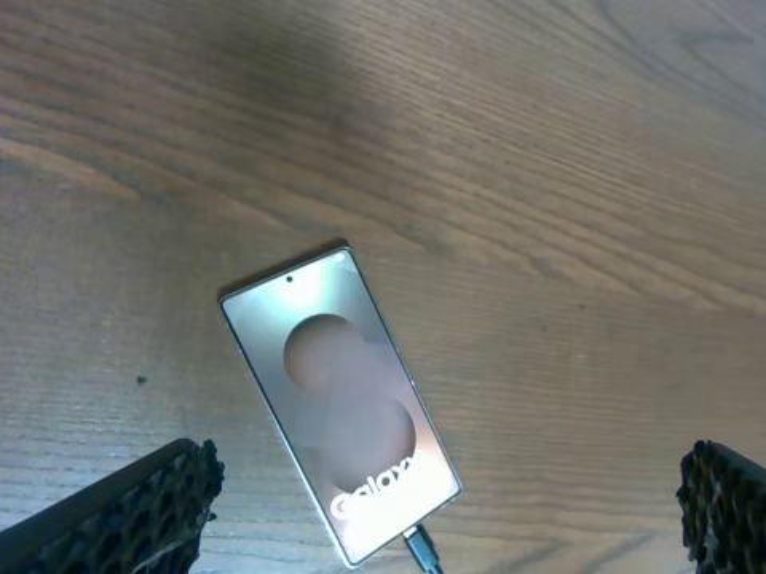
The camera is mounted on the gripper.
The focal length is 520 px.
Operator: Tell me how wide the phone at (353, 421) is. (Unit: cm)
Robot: Around 7.7 centimetres.
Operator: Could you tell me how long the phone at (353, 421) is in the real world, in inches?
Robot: Around 6.5 inches.
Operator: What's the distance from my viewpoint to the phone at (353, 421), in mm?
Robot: Around 293 millimetres.
